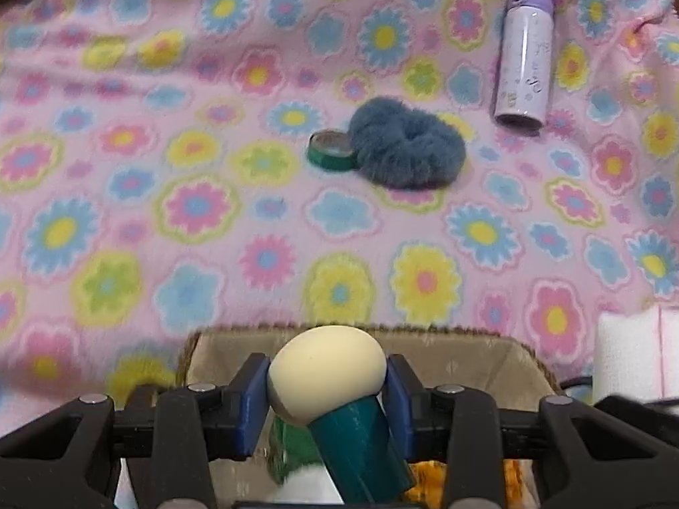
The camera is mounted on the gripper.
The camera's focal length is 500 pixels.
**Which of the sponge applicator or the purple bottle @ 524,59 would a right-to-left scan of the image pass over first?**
The purple bottle

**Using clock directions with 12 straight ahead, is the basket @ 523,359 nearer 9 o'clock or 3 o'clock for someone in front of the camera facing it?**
9 o'clock

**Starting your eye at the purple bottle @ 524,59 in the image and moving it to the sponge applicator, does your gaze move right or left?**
Left

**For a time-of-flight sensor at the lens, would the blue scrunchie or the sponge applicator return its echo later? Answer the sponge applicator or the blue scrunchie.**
The blue scrunchie

